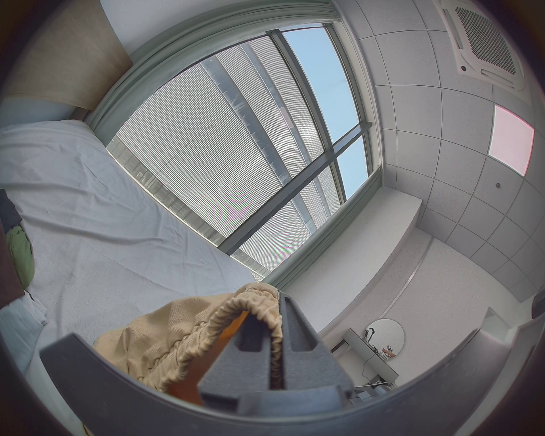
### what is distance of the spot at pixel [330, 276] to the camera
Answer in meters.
About 1.84m.

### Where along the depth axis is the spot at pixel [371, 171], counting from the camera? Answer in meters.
About 2.21m.

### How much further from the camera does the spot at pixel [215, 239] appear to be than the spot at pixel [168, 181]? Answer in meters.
About 0.44m.

